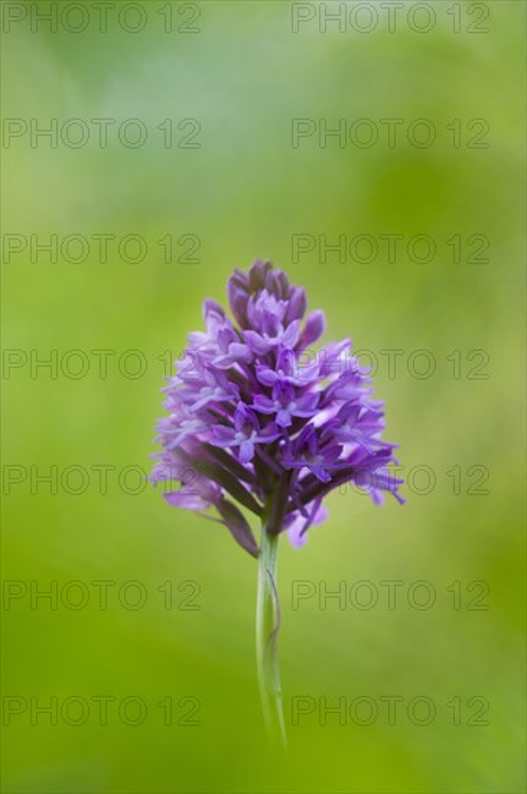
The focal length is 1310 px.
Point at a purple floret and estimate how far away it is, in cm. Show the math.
Pixel: (270, 415)
Edge pixels: (250, 267), (296, 544)
Span in pixels = sqrt((296 - 250)^2 + (544 - 267)^2) = 281 px
True span: about 5.4 cm
Distance = focal length * true span / span in pixels = 1310 * 5.4 / 281 = 25.2 cm
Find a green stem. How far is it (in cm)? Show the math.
Pixel: (267, 638)
Edge pixels: (264, 520), (273, 742)
Span in pixels = sqrt((273 - 264)^2 + (742 - 520)^2) = 222 px
True span: about 4.2 cm
Distance = focal length * true span / span in pixels = 1310 * 4.2 / 222 = 24.8 cm
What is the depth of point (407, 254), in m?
0.326
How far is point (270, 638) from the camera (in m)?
0.246
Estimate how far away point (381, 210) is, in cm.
32.0
